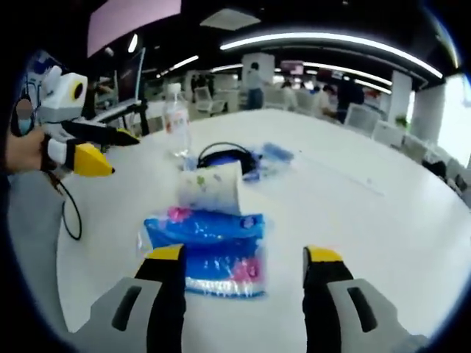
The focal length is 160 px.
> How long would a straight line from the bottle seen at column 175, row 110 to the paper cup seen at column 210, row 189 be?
Estimated: 0.230 m.
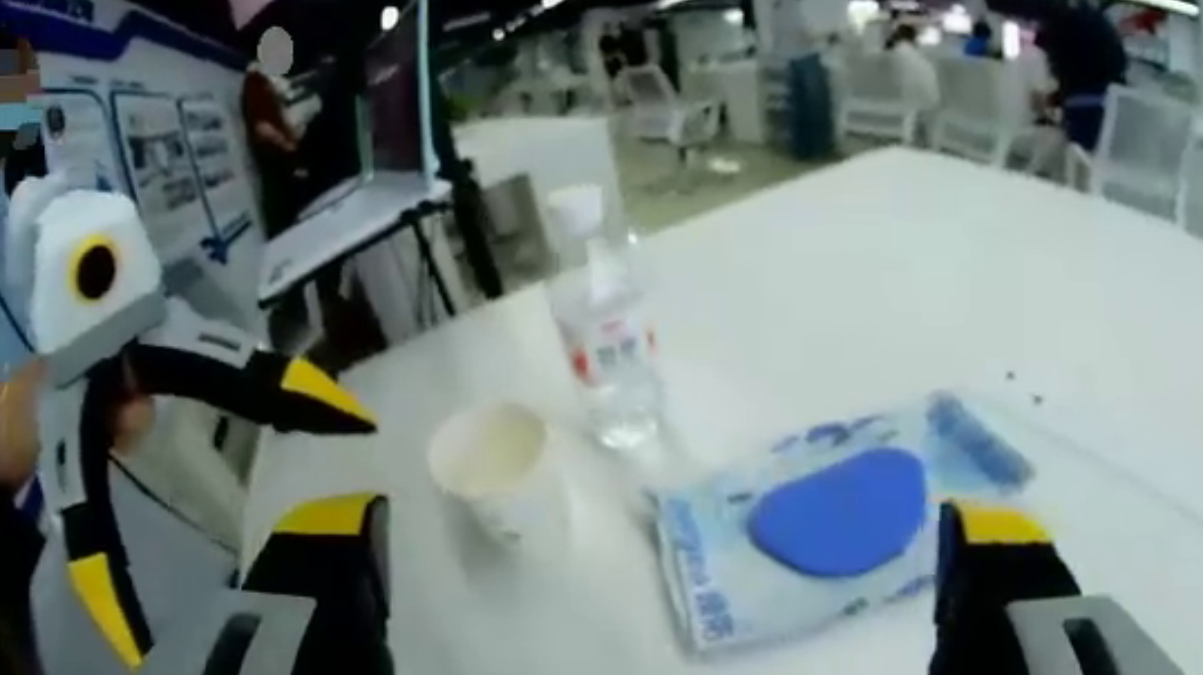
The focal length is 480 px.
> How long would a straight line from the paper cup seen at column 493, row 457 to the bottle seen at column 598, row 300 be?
Estimated: 0.109 m.
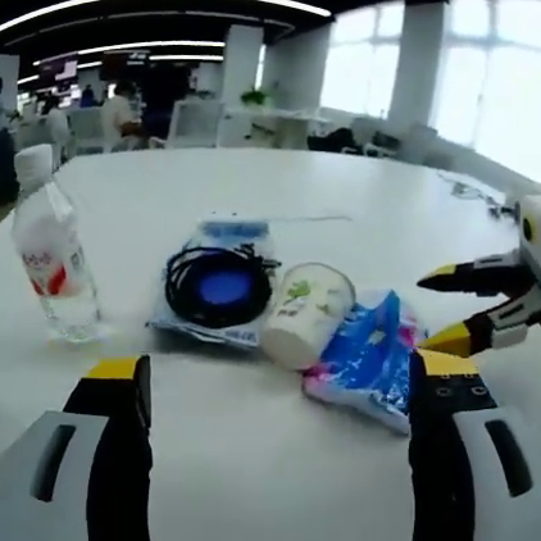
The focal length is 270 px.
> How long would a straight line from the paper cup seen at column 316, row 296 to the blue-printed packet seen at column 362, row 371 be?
Estimated: 0.077 m.
